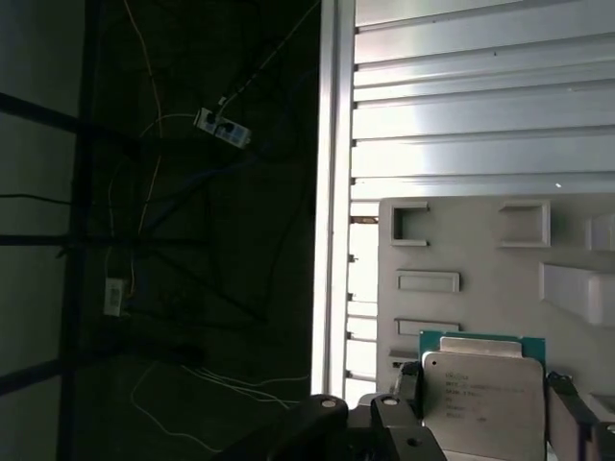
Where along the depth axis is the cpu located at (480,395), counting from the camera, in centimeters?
13.9 centimeters
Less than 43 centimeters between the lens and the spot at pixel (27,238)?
No
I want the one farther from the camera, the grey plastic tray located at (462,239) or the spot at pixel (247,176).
The spot at pixel (247,176)
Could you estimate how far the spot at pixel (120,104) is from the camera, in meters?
1.428 meters
